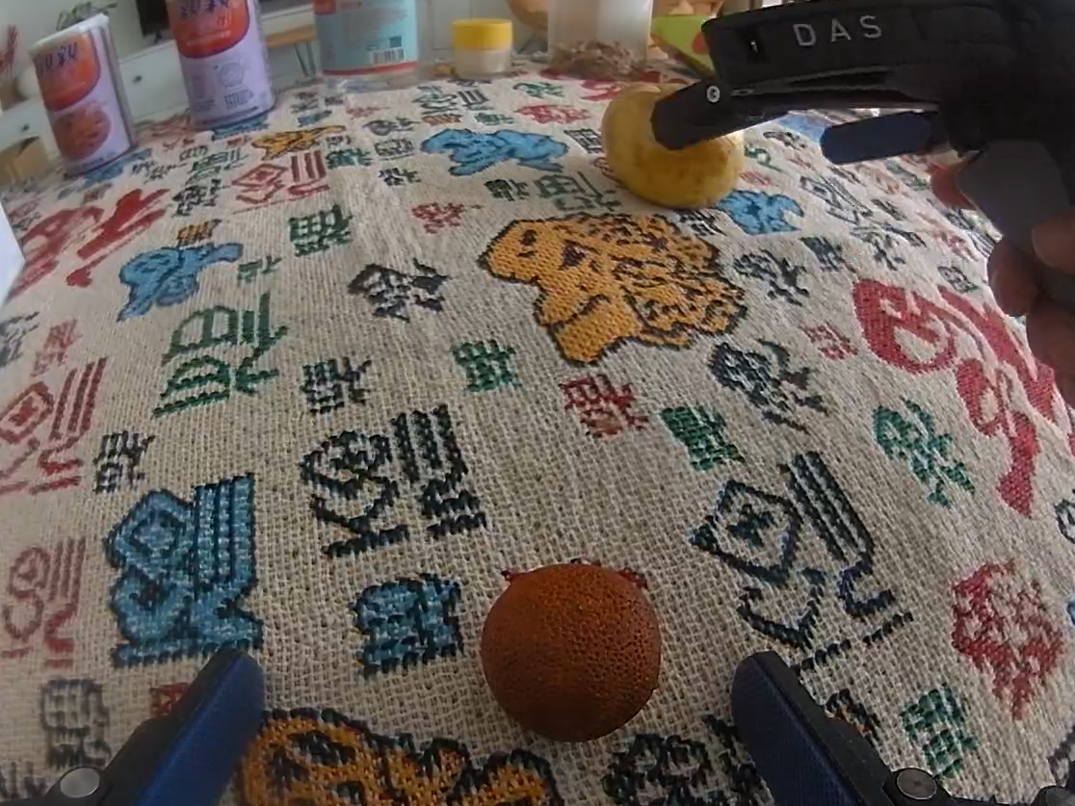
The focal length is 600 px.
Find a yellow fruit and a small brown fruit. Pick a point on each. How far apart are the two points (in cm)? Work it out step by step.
Yellow fruit: at (701, 173), depth ≈ 21.0 cm
Small brown fruit: at (573, 635), depth ≈ 9.4 cm
Offset in the image plane ≈ 17.2 cm
Depth offset = 21.0 - 9.4 = 11.6 cm
Straight-line distance = √(offset in the image plane² + depth offset²) = √(17.2² + 11.6²) = 20.7 cm
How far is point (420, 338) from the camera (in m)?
0.176
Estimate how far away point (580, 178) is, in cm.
25.0
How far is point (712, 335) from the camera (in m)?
0.180
